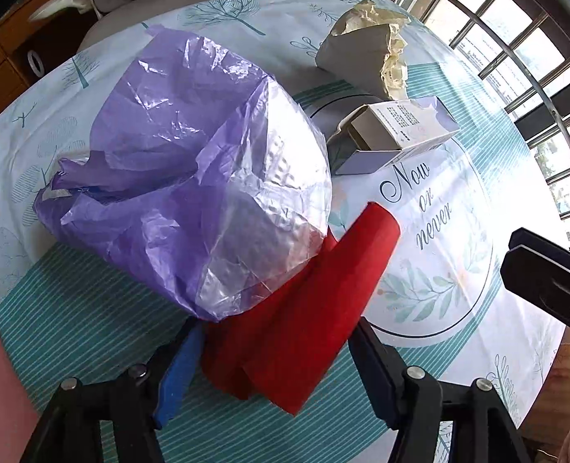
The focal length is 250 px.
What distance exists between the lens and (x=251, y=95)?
82 millimetres

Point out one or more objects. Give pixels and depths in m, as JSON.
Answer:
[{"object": "crumpled purple plastic bag", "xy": [191, 183], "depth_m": 0.075}, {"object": "crumpled cream paper ball", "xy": [365, 47], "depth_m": 0.133}, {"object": "red folded paper", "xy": [299, 315], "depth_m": 0.094}]

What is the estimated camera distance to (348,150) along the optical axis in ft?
0.452

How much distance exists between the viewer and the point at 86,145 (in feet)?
0.437

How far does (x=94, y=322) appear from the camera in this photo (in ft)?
0.357

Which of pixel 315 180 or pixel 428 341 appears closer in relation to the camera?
pixel 315 180

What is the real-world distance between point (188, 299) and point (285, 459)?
12.2 cm

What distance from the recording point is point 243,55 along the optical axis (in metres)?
0.174

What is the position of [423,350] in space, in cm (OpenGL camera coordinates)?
(9.4, -7.7, -13.8)

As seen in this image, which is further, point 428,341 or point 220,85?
point 428,341

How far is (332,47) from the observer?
0.149 m

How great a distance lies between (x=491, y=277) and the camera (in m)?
0.165

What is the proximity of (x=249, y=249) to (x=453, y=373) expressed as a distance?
0.179 meters

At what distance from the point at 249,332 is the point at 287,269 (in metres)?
0.032

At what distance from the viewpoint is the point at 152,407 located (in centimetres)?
5.5

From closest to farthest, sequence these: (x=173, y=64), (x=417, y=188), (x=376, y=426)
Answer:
1. (x=173, y=64)
2. (x=376, y=426)
3. (x=417, y=188)

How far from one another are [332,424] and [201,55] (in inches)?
7.52

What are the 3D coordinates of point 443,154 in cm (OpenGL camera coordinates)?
(13.8, 7.0, -18.4)
